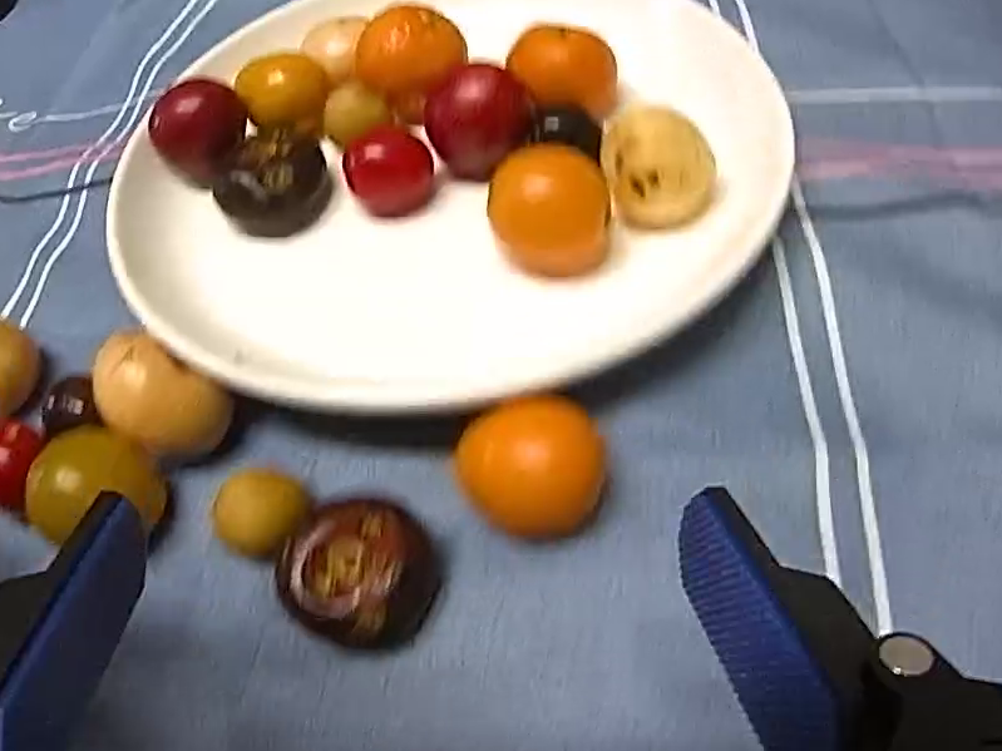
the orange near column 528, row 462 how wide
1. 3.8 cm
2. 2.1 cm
1
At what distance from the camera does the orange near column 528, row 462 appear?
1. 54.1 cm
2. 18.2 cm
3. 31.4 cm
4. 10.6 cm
2
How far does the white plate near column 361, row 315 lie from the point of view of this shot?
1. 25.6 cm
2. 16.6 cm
1
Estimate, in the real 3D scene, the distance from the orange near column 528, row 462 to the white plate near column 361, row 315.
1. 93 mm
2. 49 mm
1
